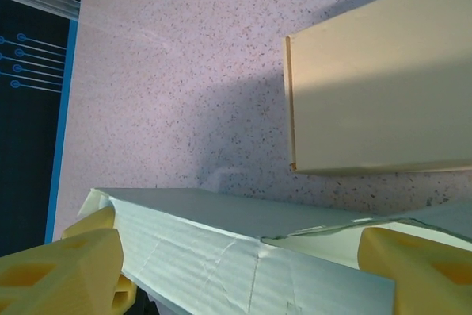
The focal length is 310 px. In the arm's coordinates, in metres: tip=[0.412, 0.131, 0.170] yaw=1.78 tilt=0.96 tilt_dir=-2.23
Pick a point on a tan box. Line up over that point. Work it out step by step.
Tan box: at (386, 86)
Where the gripper would land: (270, 237)
Offset right in the image ≈ 0.013 m
Offset up in the image ≈ 0.075 m
Image right, in the arm's axes = (cos(yaw), sin(yaw)) = (cos(1.78), sin(1.78)) = (-0.208, 0.978)
Image up, in the arm's axes = (-sin(yaw), cos(yaw)) = (-0.978, -0.208)
Move = offset right × image right + offset up × image up = 0.013 × (-0.208, 0.978) + 0.075 × (-0.978, -0.208) = (-0.076, -0.003) m
Goal = tip + move = (0.412, 0.131) + (-0.076, -0.003) = (0.336, 0.128) m
Distance to move = √((-0.076)² + (-0.003)²) = 0.076 m
Already lined up (within 0.02 m)? 0.076 ≥ 0.02, so no
